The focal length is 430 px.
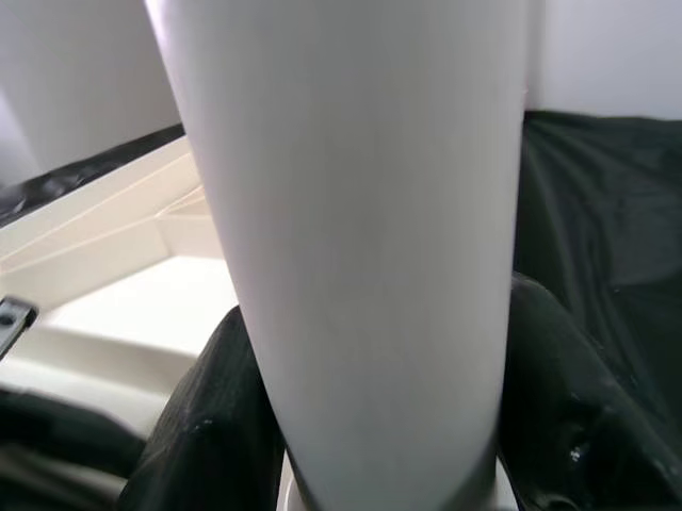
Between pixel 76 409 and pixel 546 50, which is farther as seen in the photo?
pixel 546 50

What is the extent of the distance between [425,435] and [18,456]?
0.480 feet

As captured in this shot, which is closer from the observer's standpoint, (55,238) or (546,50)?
(55,238)

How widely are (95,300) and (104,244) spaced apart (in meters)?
0.048

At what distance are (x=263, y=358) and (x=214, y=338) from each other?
0.42 inches

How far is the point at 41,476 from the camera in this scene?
5.47 inches

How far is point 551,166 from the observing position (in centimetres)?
52.2

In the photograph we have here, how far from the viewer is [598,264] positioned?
353mm

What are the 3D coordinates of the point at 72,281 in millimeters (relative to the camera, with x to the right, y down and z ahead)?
(-190, 23, 305)

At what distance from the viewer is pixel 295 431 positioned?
0.063 metres

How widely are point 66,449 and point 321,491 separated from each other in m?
0.126

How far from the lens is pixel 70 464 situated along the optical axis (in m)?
0.147

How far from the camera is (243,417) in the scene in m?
0.056

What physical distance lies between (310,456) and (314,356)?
18 mm

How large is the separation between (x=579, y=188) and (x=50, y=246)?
52.0 centimetres

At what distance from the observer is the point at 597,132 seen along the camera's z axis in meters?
0.490

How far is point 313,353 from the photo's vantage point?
56 mm

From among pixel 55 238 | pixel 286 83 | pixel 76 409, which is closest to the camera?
pixel 286 83

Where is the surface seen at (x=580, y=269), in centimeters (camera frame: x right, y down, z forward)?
(19.1, 1.7, 34.8)

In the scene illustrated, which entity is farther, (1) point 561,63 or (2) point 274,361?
(1) point 561,63

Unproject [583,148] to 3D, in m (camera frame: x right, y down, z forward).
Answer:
(0.279, -0.117, 0.501)

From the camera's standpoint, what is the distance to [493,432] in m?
0.063

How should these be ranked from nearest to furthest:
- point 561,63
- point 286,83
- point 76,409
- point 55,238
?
1. point 286,83
2. point 76,409
3. point 55,238
4. point 561,63
